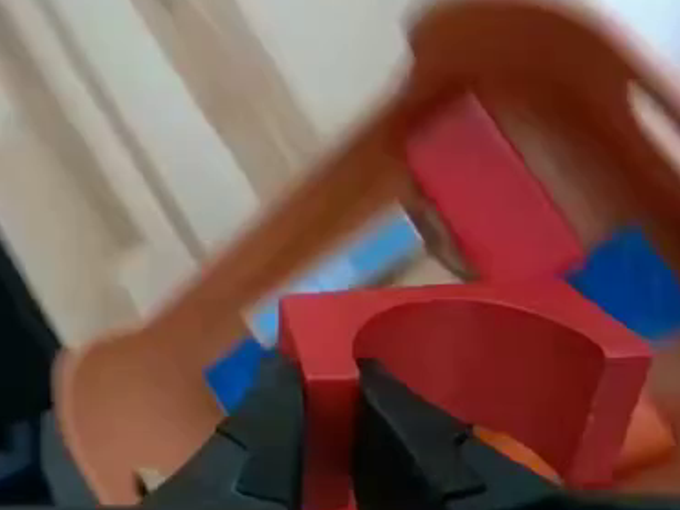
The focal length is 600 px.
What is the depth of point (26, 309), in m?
0.340
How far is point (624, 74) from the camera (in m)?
0.136
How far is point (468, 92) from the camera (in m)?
0.183
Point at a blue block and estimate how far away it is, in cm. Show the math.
Position in the image: (624, 277)
Endpoints: (596, 248), (679, 331)
Span in pixels = sqrt((679 - 596)^2 + (331 - 248)^2) = 117 px
True span: about 3.6 cm
Depth = focal length * true span / span in pixels = 600 * 3.6 / 117 = 18.5 cm
